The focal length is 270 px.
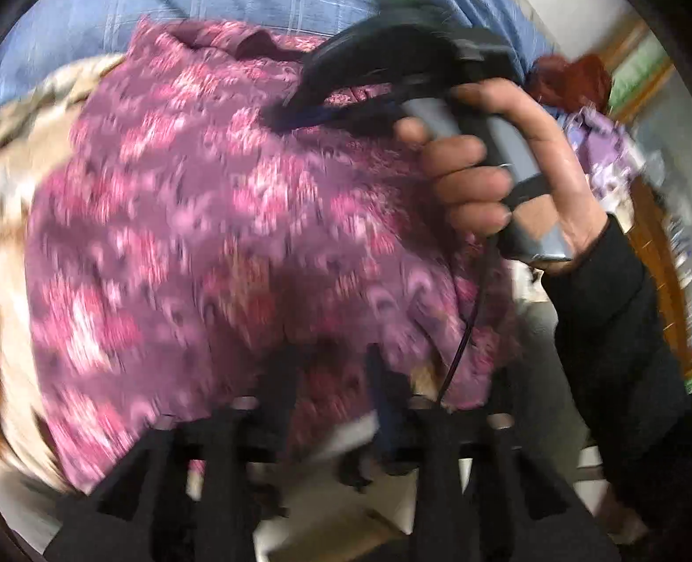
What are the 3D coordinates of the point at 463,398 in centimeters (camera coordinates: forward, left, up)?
(20.6, -10.4, -10.2)

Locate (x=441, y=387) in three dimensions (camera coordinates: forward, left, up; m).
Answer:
(0.194, -0.076, -0.084)

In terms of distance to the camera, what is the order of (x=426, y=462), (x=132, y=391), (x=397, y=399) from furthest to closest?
(x=132, y=391), (x=397, y=399), (x=426, y=462)

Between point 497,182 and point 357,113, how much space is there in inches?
3.99

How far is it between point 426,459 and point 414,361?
134 mm

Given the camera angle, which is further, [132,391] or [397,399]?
[132,391]

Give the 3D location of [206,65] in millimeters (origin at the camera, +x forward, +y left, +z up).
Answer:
(211, 160, 255)

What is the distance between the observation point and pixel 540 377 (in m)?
0.251

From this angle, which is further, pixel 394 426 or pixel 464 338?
pixel 464 338

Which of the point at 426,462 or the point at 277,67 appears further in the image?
the point at 277,67

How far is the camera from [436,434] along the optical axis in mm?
69

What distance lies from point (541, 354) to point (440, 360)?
0.613ft

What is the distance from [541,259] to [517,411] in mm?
246

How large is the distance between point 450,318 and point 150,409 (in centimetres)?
22.2

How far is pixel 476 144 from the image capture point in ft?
0.331

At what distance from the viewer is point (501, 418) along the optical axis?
0.239 ft

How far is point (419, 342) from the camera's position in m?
0.197

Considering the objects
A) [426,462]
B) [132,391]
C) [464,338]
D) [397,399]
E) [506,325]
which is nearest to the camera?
[426,462]

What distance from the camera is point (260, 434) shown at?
0.070m

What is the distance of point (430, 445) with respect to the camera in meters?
0.065

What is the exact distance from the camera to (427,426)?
0.073 meters

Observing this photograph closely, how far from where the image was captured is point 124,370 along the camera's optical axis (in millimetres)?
117

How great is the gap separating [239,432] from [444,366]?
175 millimetres
